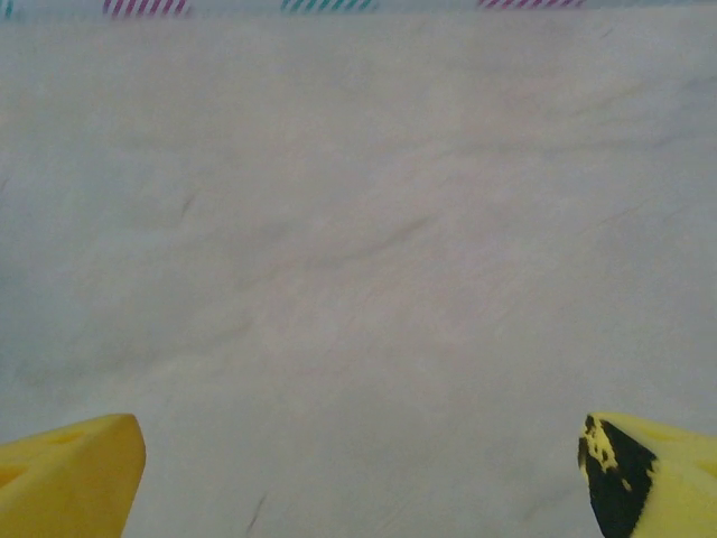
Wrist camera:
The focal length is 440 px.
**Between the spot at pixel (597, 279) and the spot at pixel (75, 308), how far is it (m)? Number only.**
0.226

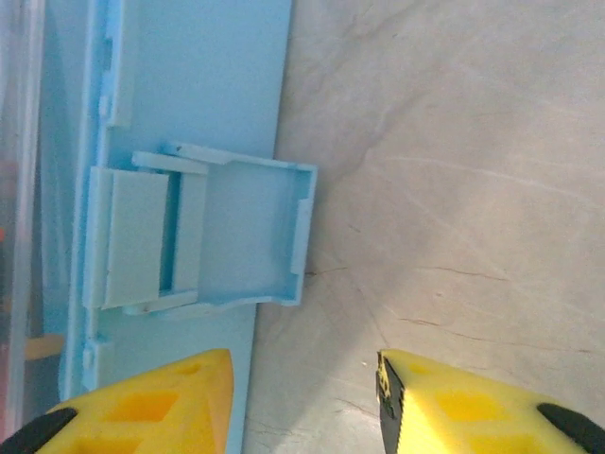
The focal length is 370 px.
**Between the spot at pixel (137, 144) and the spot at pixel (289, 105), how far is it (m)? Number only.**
0.066

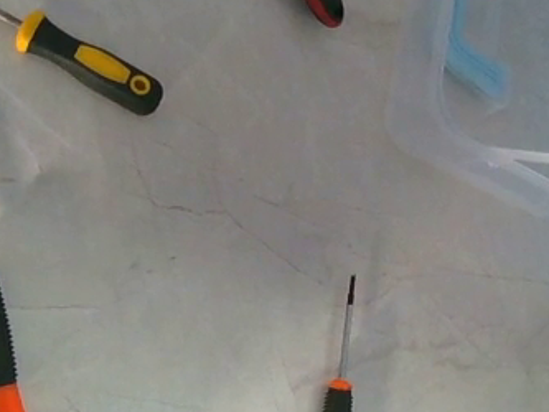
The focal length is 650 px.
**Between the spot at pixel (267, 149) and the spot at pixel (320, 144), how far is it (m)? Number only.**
0.031

